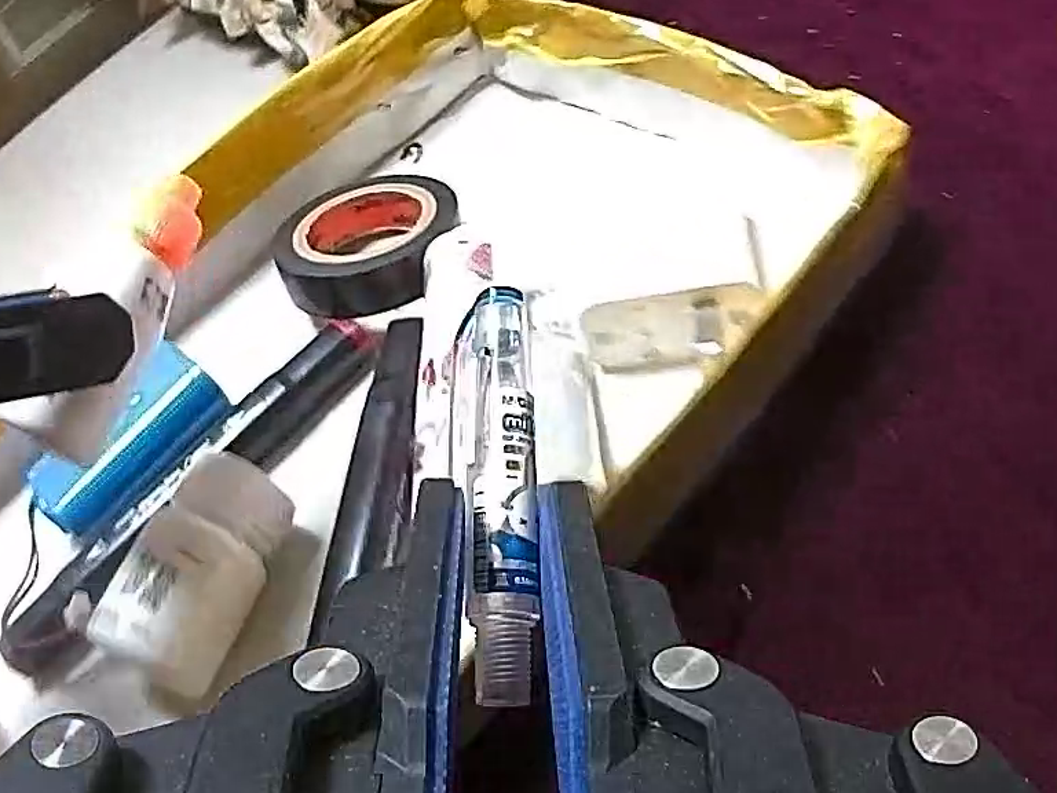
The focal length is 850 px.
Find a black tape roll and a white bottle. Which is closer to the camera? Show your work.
Black tape roll: pixel (355, 278), depth ≈ 23.6 cm
White bottle: pixel (196, 576), depth ≈ 17.6 cm
Compare the depths: 17.6 < 23.6
Closer: white bottle
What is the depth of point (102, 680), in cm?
18.9
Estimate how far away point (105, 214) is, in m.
1.918
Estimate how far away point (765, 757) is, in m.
0.063
